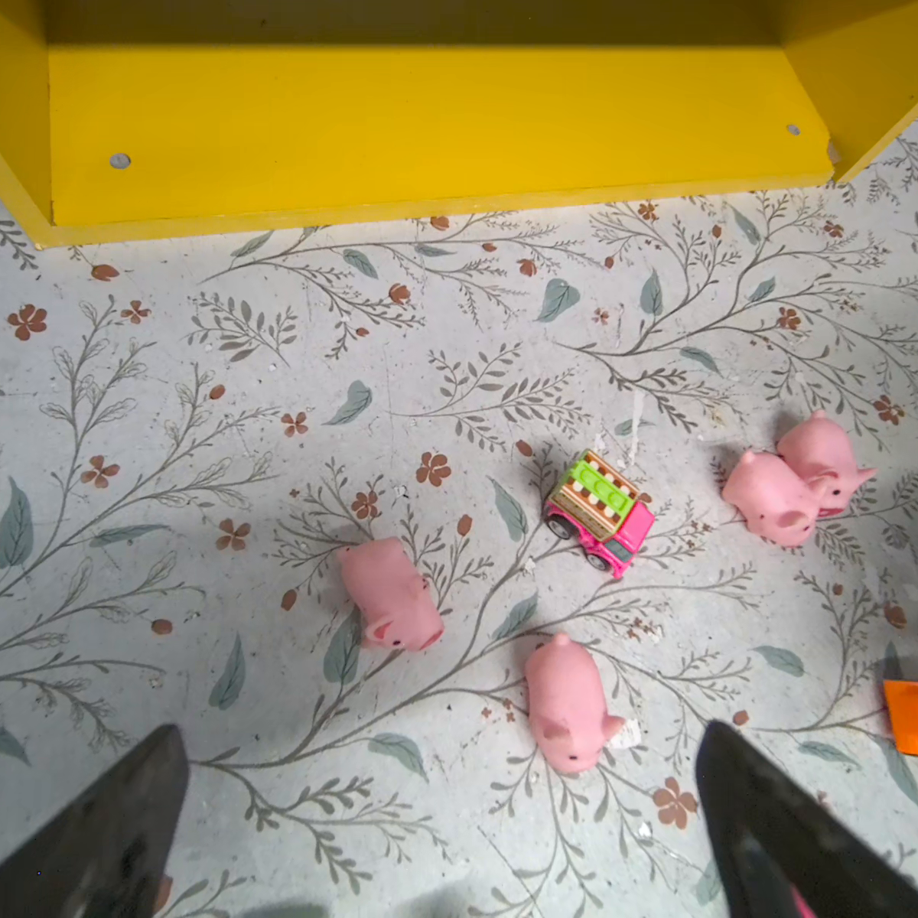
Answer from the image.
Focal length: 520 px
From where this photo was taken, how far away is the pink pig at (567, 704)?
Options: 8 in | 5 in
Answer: 8 in
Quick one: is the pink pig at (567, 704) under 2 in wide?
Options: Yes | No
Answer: Yes
